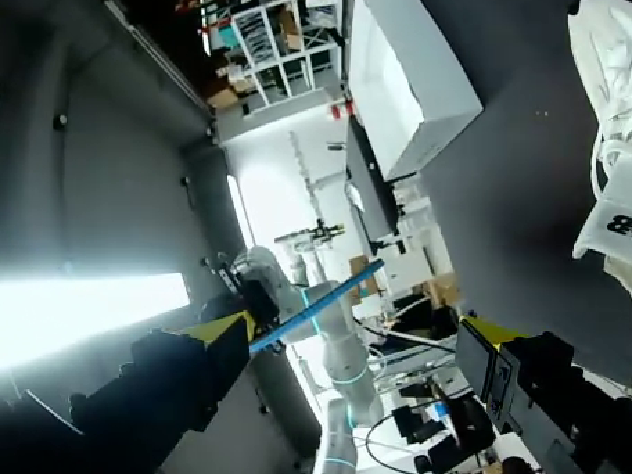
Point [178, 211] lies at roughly 430 centimeters from the camera.
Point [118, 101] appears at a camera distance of 288 centimeters.
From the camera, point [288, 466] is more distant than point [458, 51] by 364 centimeters.
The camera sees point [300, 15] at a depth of 304 centimeters.
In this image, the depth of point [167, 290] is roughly 220 centimeters.
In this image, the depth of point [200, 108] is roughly 453 centimeters.
